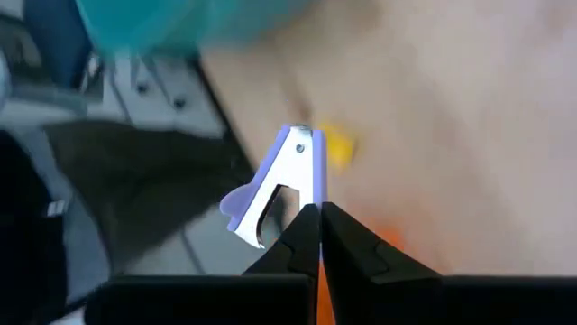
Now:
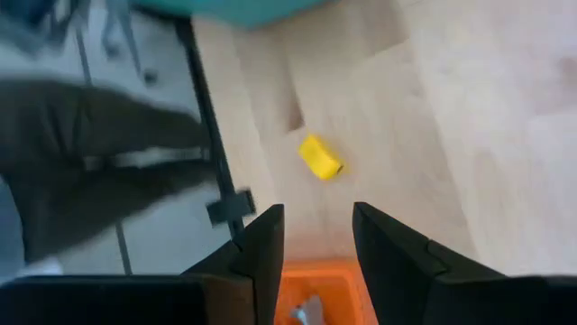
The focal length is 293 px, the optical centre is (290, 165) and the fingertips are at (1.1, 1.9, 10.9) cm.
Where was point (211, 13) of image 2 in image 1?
[211, 41]
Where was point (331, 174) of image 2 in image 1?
[346, 158]
